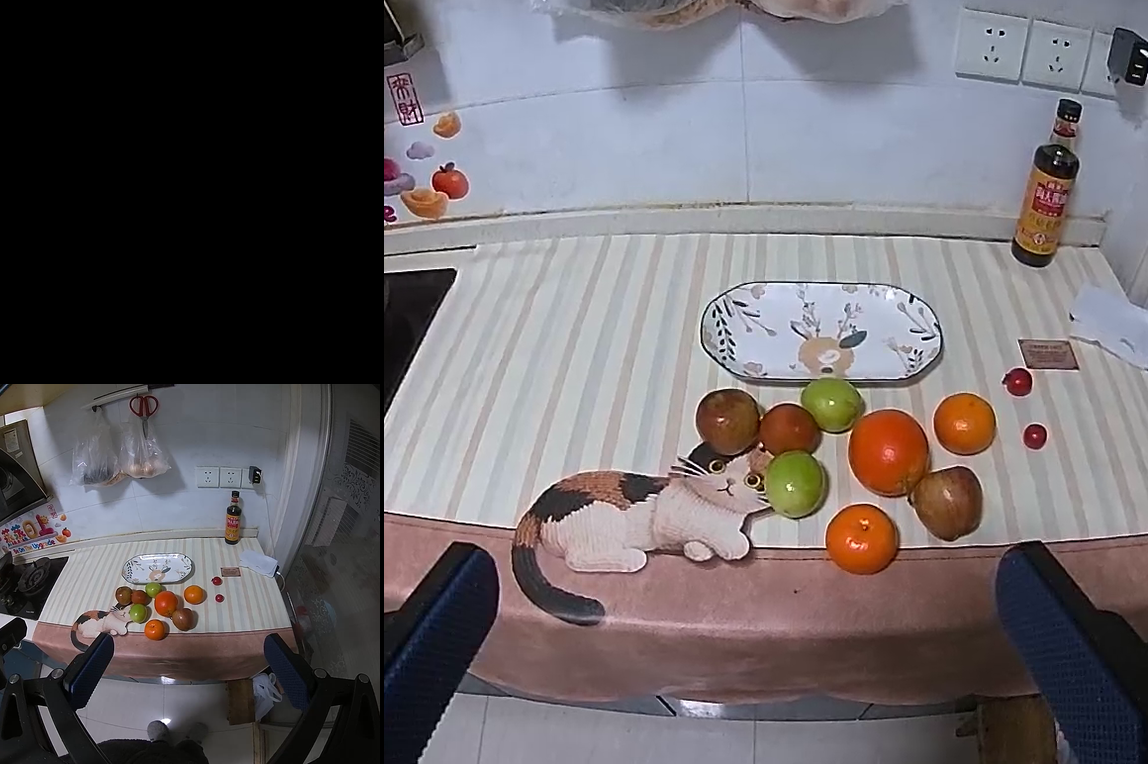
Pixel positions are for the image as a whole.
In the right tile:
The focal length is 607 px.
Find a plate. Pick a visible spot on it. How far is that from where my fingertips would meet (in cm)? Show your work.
Where the fingertips would meet: pixel (743, 526), depth ≈ 13.1 cm
Plate: pixel (730, 330), depth ≈ 70.9 cm
Forward = object depth - fingertip depth = 70.9 - 13.1 = 57.8 cm
Right of the fingertips ≈ -1.5 cm
Down from the fingertips ≈ -8.0 cm
Straight-line distance = sqrt(forward^2 + right^2 + down^2) = sqrt(57.8^2 + (-1.5)^2 + (-8.0)^2) = 58.4 cm
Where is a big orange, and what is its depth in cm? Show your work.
Location: (886, 450)
Edges: (858, 422), (918, 481)
Span in the image = sqrt((918 - 858)^2 + (481 - 422)^2) = 84 px
Real span ≈ 7.8 cm
Depth = focal length * real span / span in the image = 607 * 7.8 / 84 = 56.4 cm
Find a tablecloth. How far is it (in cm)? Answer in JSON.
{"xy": [582, 368], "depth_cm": 69.1}
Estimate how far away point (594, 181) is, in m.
0.807
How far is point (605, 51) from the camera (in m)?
0.657
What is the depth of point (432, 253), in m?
0.862
